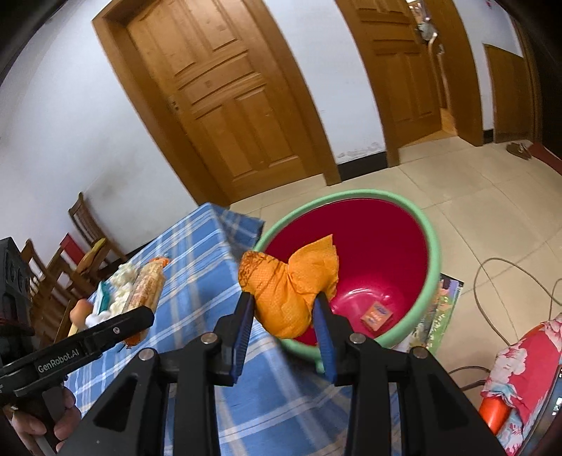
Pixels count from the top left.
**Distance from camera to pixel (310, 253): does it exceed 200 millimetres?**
Nope

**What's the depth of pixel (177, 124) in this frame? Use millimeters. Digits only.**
1222

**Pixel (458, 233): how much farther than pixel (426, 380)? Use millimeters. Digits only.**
667

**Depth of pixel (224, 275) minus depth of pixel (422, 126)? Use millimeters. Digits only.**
-1037

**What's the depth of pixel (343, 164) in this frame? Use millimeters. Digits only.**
1260

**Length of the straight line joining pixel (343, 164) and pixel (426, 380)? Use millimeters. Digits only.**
1372

